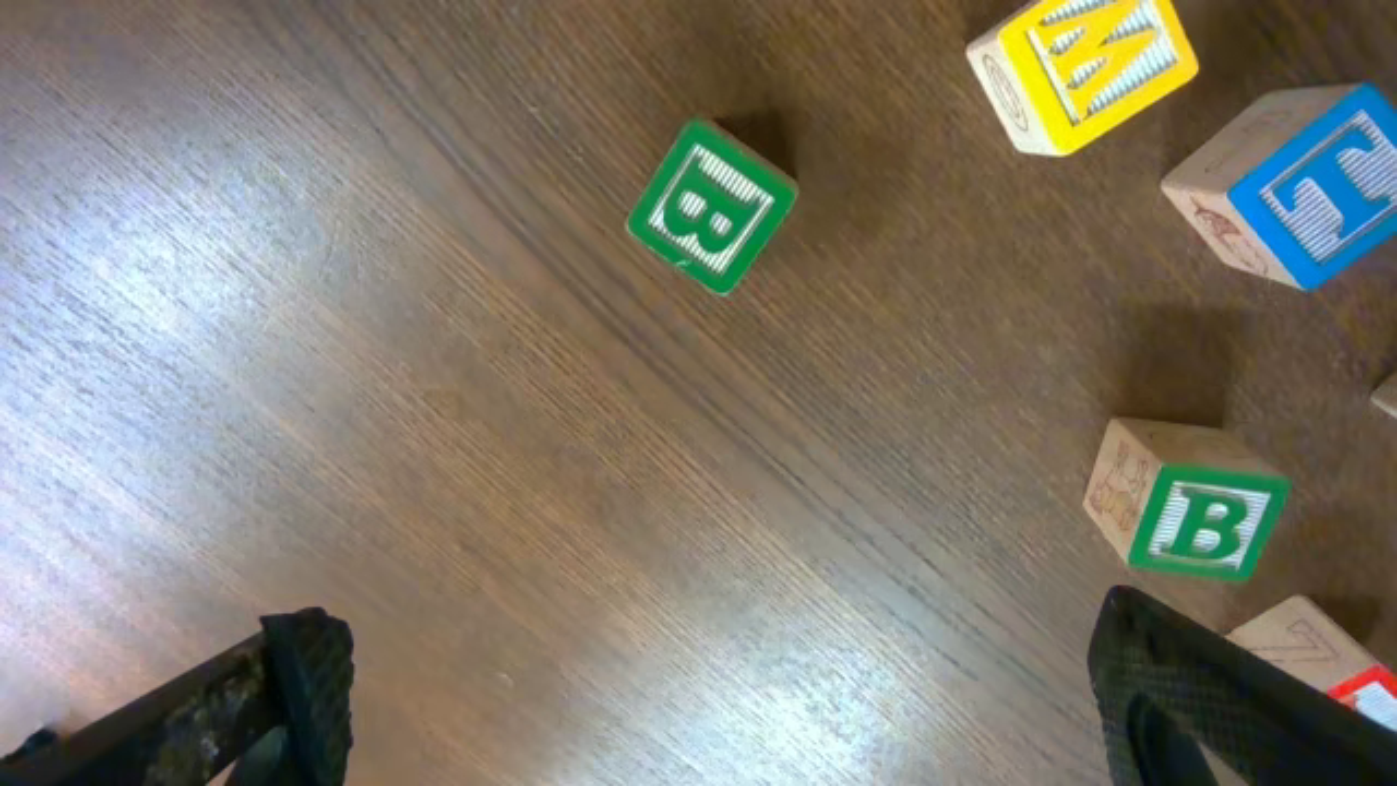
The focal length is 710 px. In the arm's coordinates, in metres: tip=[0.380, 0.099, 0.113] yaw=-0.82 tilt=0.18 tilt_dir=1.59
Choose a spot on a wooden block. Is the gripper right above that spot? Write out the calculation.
Wooden block: pixel (714, 206)
Spot straight below the gripper: (754, 375)
Gap right in the image ≈ -0.009 m
Gap up in the image ≈ 0.051 m
Image right, in the arm's axes = (cos(yaw), sin(yaw)) = (cos(-0.82), sin(-0.82)) = (0.682, -0.731)
Image up, in the arm's axes = (-sin(yaw), cos(yaw)) = (0.731, 0.682)
Move = gap right × image right + gap up × image up = -0.009 × (0.682, -0.731) + 0.051 × (0.731, 0.682) = (0.031, 0.041) m
Goal = tip + move = (0.380, 0.099) + (0.031, 0.041) = (0.411, 0.140) m
Length of the move = √(0.031² + 0.041²) = 0.051 m
Lined up (within 0.02 m)? 0.051 ≥ 0.02, so no
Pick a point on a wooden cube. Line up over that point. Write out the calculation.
Wooden cube: pixel (1186, 494)
Spot straight below the gripper: (754, 375)
Gap right in the image ≈ 0.108 m
Gap up in the image ≈ -0.016 m
Image right, in the arm's axes = (cos(yaw), sin(yaw)) = (cos(-0.82), sin(-0.82)) = (0.682, -0.731)
Image up, in the arm's axes = (-sin(yaw), cos(yaw)) = (0.731, 0.682)
Move = gap right × image right + gap up × image up = 0.108 × (0.682, -0.731) + (-0.016) × (0.731, 0.682) = (0.062, -0.090) m
Goal = tip + move = (0.380, 0.099) + (0.062, -0.090) = (0.442, 0.009) m
Length of the move = √(0.062² + (-0.090)²) = 0.109 m
Already lined up (within 0.02 m)? 0.109 ≥ 0.02, so no
